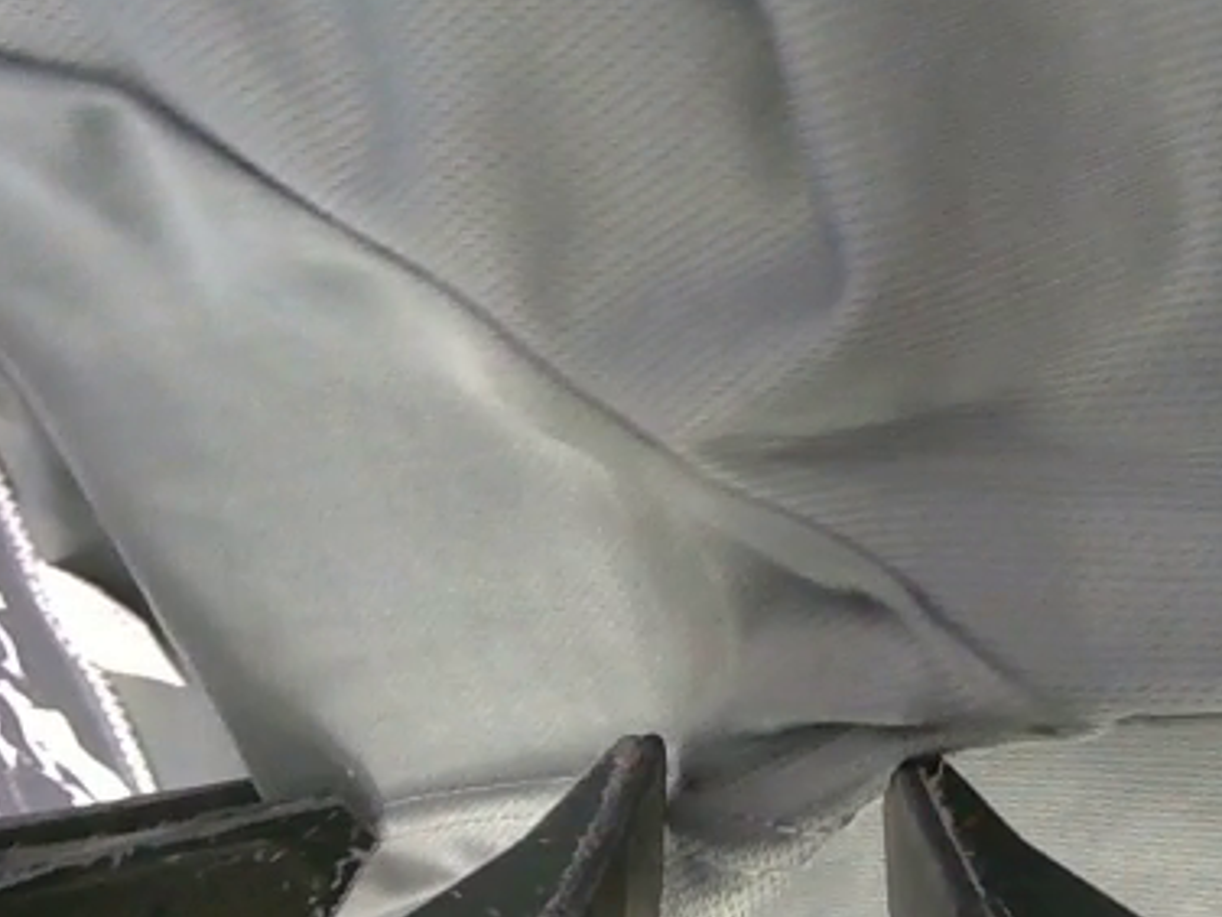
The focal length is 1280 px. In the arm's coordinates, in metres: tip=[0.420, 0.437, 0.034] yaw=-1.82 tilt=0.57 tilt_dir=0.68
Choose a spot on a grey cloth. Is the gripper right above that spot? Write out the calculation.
Grey cloth: pixel (1174, 291)
Going straight down, the gripper lands at: (813, 721)
Error right in the picture ≈ 0.035 m
Error up in the picture ≈ 0.056 m
Picture right, in the arm's axes = (cos(yaw), sin(yaw)) = (cos(-1.82), sin(-1.82)) = (-0.247, -0.969)
Picture up, in the arm's axes = (-sin(yaw), cos(yaw)) = (0.969, -0.247)
Move = error right × picture right + error up × picture up = 0.035 × (-0.247, -0.969) + 0.056 × (0.969, -0.247) = (0.046, -0.048) m
Goal = tip + move = (0.420, 0.437) + (0.046, -0.048) = (0.466, 0.389) m
Distance to move = √(0.046² + (-0.048)²) = 0.066 m
Lined up (within 0.02 m)? 0.066 ≥ 0.02, so no
